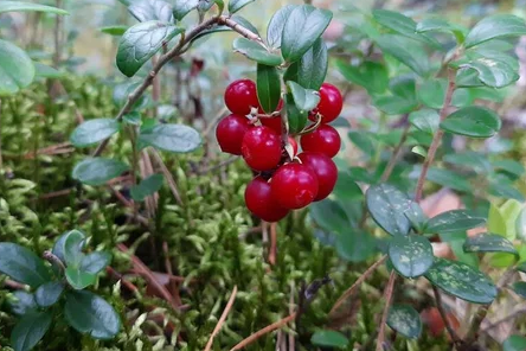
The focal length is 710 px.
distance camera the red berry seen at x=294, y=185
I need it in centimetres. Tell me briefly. I'd estimate 12.1cm.
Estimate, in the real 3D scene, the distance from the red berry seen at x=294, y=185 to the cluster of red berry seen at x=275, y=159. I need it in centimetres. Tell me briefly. Roughly 0.6cm in a straight line.
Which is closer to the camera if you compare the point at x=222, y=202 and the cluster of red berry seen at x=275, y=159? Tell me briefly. The closer one is the cluster of red berry seen at x=275, y=159.
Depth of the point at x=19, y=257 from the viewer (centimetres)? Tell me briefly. About 14.2cm.
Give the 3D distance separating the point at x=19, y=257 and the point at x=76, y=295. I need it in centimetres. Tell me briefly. It's about 1.4cm.
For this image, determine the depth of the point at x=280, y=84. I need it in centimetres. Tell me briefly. 12.4cm.
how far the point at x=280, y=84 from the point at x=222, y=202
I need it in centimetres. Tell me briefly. I'd say 9.1cm.
